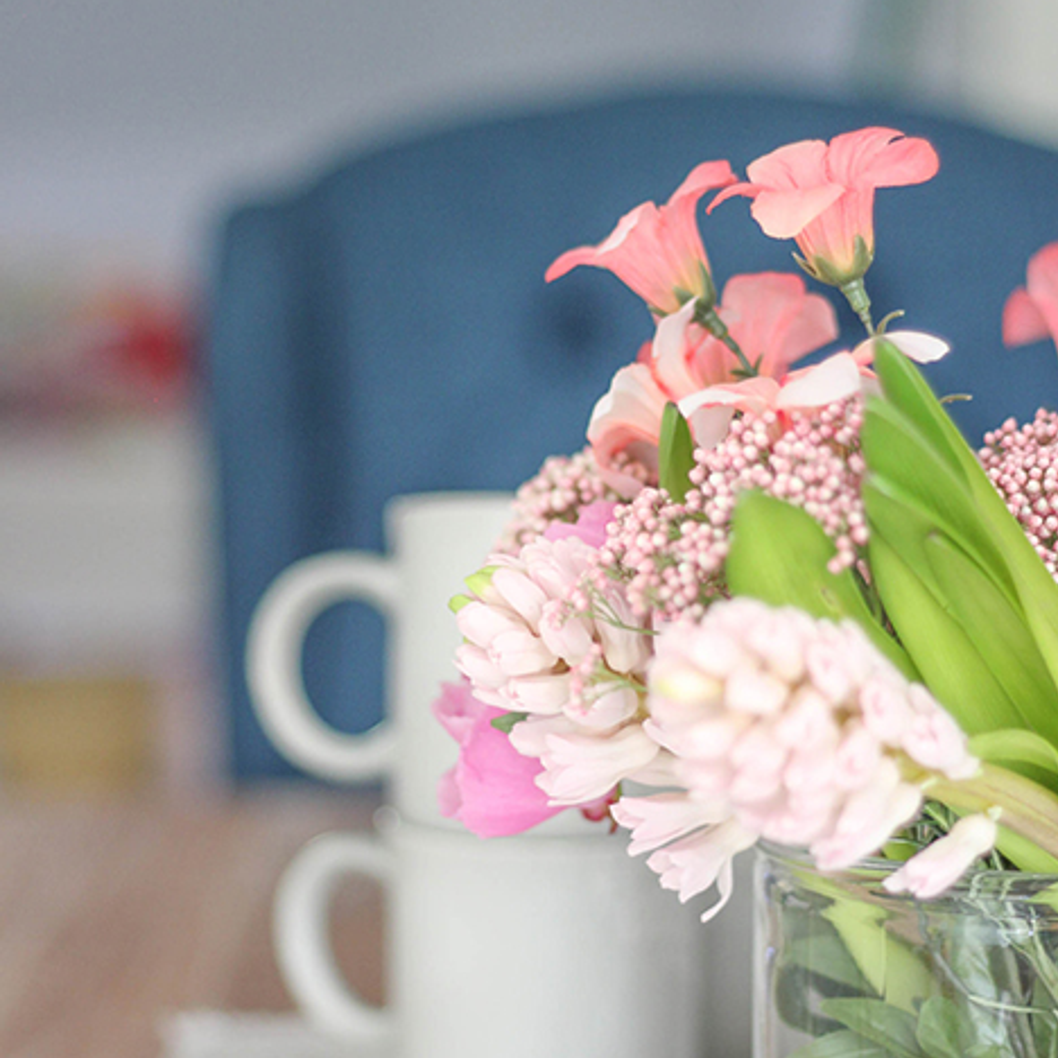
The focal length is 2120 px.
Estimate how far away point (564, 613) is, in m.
0.36
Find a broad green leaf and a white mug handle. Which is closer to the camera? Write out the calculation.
Broad green leaf: pixel (998, 523), depth ≈ 34.1 cm
White mug handle: pixel (285, 663), depth ≈ 59.1 cm
Depths: 34.1 < 59.1
Answer: broad green leaf
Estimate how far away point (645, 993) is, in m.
0.50
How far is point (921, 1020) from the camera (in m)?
0.37
